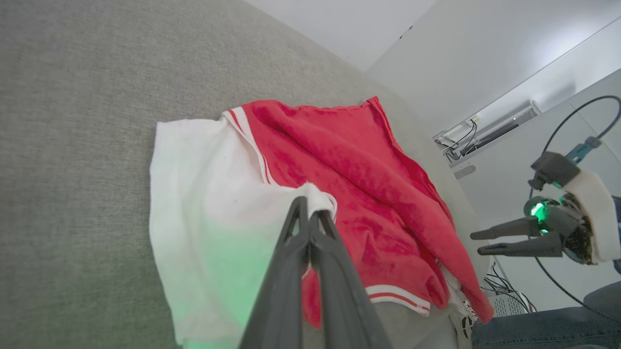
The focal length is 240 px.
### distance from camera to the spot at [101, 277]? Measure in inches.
roughly 4.4 inches

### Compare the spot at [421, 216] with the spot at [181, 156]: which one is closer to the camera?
the spot at [181, 156]

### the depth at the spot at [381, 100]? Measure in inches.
roughly 16.8 inches

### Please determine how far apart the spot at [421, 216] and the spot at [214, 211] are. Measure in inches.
roughly 8.5 inches

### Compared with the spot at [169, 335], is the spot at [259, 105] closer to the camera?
no

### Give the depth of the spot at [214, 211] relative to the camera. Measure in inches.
roughly 5.3 inches

